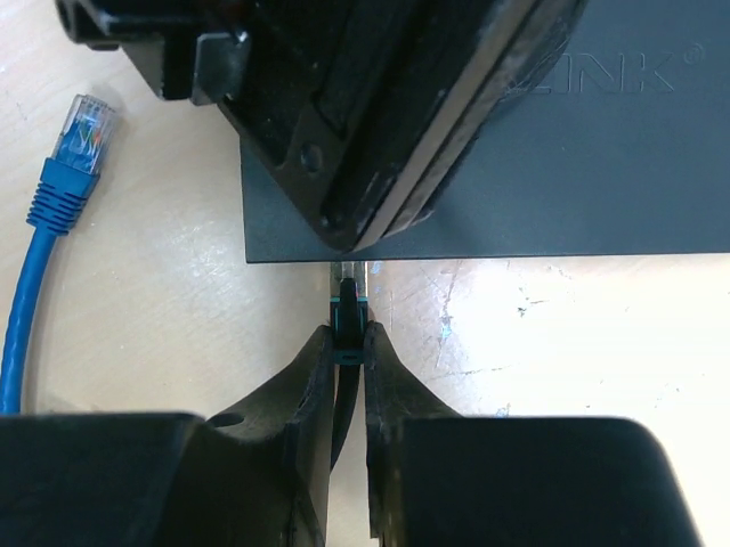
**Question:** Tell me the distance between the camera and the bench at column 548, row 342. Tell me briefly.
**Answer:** I'd estimate 15.1 centimetres.

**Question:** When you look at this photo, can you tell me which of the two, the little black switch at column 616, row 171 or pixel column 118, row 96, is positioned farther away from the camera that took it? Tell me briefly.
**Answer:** I'd go with pixel column 118, row 96.

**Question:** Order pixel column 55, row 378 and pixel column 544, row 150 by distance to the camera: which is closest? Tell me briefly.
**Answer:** That would be pixel column 544, row 150.

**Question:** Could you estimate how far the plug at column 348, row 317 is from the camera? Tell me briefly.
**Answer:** Somewhere near 13.4 centimetres.

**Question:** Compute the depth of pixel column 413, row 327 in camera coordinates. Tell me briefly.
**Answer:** The depth is 15.1 centimetres.

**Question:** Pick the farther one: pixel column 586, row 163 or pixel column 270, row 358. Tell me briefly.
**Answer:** Pixel column 270, row 358, I'd say.

